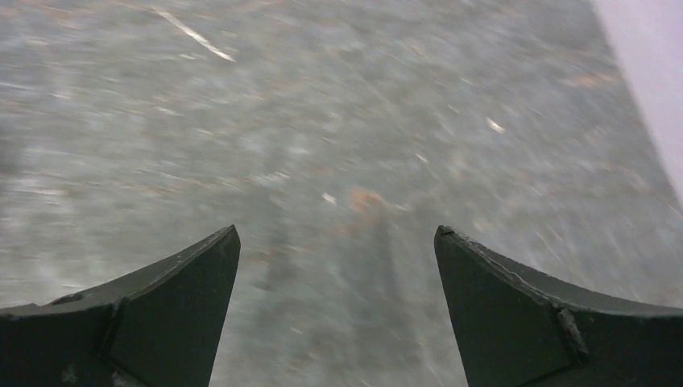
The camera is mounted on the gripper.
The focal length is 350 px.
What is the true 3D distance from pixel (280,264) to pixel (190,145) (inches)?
3.6in.
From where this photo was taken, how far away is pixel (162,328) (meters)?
0.088m.
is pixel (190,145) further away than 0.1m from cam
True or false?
True.
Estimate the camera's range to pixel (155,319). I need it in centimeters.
8.4cm.
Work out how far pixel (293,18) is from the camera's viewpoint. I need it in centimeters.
26.6cm.
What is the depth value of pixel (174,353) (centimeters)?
9.3cm.
